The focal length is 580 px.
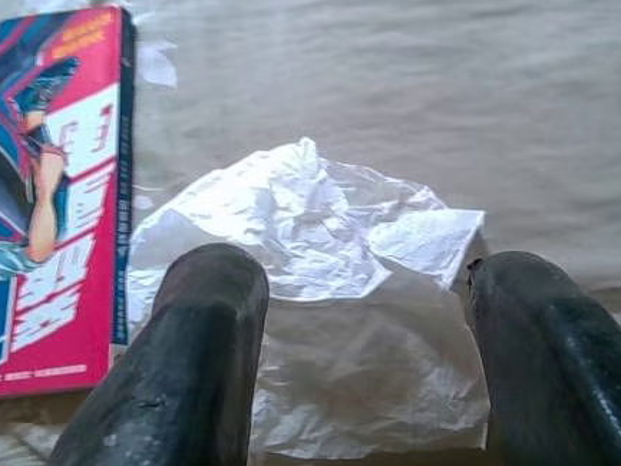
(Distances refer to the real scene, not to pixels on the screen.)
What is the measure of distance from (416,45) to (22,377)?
0.265 meters

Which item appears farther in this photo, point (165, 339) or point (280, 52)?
point (280, 52)

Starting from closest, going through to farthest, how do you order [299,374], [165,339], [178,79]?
1. [165,339]
2. [299,374]
3. [178,79]

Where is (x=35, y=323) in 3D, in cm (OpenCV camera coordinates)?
(-12.9, 4.3, 28.4)

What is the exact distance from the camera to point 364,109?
31.7 centimetres

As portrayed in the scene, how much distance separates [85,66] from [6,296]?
12.9 cm

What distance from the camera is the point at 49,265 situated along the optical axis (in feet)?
0.960

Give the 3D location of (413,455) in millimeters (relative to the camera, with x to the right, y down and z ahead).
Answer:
(51, 110, 283)

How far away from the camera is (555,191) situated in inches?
11.48

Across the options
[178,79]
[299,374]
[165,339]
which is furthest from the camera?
[178,79]

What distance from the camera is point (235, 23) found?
34.3 centimetres

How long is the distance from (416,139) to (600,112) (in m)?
0.103

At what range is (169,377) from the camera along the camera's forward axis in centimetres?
6.3

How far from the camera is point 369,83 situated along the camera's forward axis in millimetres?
322

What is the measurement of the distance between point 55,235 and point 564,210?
0.842ft

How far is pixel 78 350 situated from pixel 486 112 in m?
0.239

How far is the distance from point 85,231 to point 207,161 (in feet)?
0.228

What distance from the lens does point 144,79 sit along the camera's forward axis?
33.3 cm

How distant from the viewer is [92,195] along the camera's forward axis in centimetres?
30.2

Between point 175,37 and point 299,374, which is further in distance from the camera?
point 175,37

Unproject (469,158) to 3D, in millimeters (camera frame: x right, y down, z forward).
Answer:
(85, -40, 302)

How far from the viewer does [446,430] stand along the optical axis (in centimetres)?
27.7

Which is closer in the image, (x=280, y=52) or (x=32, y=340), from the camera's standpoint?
(x=32, y=340)
